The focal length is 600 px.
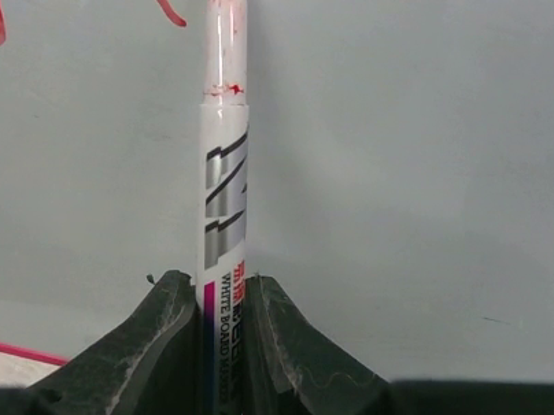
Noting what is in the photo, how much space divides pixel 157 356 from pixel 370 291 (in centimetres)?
10.0

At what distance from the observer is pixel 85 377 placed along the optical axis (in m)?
0.077

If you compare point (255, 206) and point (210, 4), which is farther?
point (255, 206)

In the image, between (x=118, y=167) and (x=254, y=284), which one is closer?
(x=254, y=284)

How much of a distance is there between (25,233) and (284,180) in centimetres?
9.0

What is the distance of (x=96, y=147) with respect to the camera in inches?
6.08

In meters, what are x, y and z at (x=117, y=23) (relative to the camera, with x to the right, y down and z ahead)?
(-0.035, -0.040, 0.129)

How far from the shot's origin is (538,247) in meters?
0.153

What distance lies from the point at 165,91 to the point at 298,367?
8.0 cm

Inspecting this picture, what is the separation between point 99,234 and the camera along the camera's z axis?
0.587 ft

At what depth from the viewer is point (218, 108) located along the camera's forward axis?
0.360 feet

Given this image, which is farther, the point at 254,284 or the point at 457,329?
the point at 457,329

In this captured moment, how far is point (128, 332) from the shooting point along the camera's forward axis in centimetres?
9.7

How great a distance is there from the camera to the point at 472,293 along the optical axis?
169 millimetres

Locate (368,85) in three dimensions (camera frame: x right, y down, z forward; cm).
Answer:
(1.9, -2.6, 13.0)

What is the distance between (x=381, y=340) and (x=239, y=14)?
117 mm

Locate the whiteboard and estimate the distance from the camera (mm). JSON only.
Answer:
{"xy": [503, 129], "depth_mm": 132}

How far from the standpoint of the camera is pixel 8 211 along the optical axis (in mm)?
178
